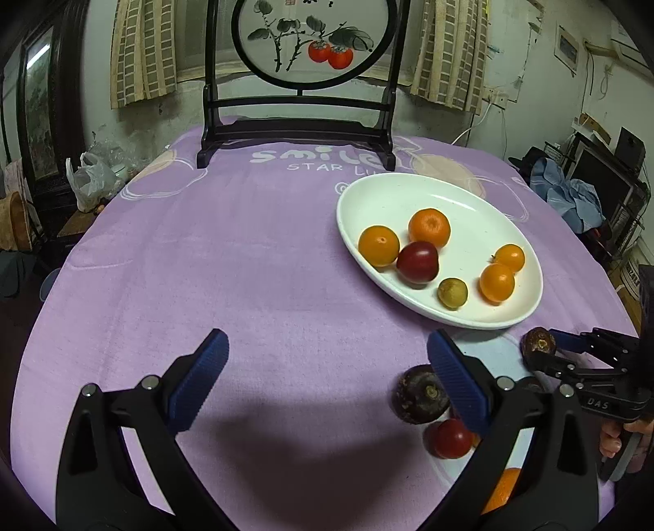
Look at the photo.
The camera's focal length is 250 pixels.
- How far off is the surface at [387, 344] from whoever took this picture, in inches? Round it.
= 7
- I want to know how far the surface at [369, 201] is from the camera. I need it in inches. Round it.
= 12
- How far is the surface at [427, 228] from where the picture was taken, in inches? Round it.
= 10
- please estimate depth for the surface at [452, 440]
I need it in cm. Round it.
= 11
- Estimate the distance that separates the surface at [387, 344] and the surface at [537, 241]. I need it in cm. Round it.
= 34
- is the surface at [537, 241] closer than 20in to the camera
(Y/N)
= Y.
